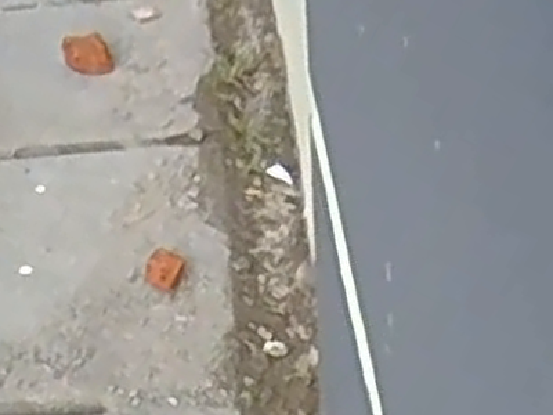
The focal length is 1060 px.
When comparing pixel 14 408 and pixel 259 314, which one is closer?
pixel 14 408

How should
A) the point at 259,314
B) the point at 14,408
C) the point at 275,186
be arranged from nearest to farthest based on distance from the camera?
the point at 14,408, the point at 259,314, the point at 275,186

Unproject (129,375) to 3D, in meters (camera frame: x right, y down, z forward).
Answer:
(-0.172, 0.197, 1.222)

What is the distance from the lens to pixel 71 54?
1.848m

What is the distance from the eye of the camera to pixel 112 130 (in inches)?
66.41

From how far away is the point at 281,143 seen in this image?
5.401 ft

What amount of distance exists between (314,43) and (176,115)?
0.887 metres

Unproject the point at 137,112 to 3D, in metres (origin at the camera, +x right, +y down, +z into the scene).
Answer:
(-0.229, -0.156, 1.743)

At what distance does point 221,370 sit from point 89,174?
0.482 metres

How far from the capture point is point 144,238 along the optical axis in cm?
143.8

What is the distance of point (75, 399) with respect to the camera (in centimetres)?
119.0

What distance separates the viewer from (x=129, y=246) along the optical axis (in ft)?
4.696

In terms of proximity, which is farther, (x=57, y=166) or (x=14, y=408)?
(x=57, y=166)

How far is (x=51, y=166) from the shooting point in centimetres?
160.6

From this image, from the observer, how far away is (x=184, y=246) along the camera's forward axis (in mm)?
1418

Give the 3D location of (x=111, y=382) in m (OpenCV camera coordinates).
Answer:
(-0.192, 0.204, 1.213)

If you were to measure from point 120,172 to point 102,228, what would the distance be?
0.136m

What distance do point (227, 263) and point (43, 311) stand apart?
0.250 metres

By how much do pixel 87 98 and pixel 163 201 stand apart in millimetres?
346

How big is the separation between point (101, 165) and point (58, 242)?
0.197 m

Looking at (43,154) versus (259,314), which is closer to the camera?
(259,314)

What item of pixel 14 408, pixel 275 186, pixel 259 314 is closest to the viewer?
pixel 14 408

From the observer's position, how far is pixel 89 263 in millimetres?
1407
